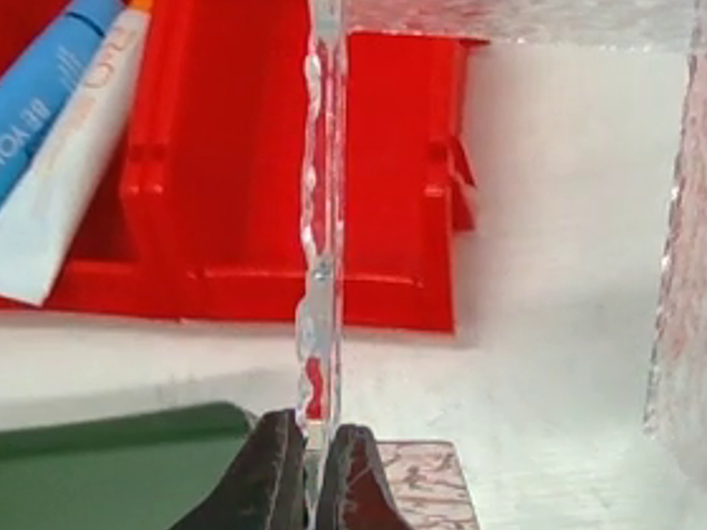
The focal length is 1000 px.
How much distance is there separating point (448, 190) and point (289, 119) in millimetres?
131

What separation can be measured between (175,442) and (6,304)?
100 millimetres

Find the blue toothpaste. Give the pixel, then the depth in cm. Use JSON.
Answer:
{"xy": [11, 129], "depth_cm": 44.9}

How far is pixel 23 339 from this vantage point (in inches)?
18.81

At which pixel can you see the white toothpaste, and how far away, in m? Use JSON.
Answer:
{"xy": [71, 172], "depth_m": 0.437}

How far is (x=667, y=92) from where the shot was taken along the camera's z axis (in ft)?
1.410

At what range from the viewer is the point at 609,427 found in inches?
15.45

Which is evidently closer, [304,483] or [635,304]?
[304,483]

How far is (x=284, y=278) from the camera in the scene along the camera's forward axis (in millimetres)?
400

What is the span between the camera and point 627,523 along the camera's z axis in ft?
1.244

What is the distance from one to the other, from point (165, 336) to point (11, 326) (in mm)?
83

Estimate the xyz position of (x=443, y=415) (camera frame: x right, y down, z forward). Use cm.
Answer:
(3.7, 6.3, 41.2)

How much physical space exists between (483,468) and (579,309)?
3.02 inches

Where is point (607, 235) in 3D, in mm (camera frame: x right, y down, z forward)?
(106, -12, 417)

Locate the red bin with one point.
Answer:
[281, 256]

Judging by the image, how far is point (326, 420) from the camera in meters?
0.133

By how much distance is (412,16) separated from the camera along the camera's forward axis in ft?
0.596

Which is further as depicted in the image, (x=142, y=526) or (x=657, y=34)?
(x=142, y=526)

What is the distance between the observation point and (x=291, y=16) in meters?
0.483

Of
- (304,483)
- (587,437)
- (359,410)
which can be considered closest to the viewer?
(304,483)
